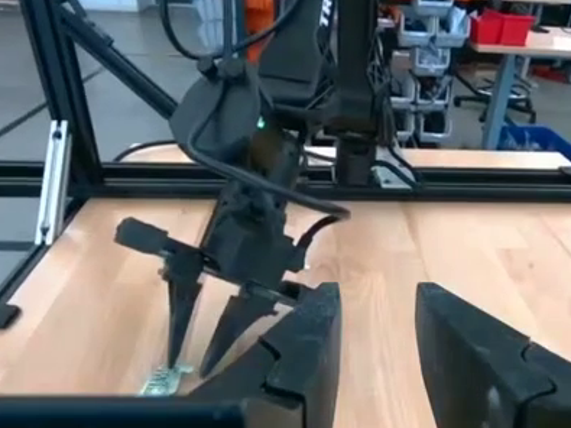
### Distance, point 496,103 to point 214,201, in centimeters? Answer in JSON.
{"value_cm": 224.8}

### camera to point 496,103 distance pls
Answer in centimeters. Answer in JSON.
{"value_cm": 242.1}

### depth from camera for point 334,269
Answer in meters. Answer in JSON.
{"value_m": 0.507}

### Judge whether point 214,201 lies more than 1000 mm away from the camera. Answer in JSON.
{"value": false}

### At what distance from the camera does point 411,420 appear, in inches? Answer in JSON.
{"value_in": 13.6}

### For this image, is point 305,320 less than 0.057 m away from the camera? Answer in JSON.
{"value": false}

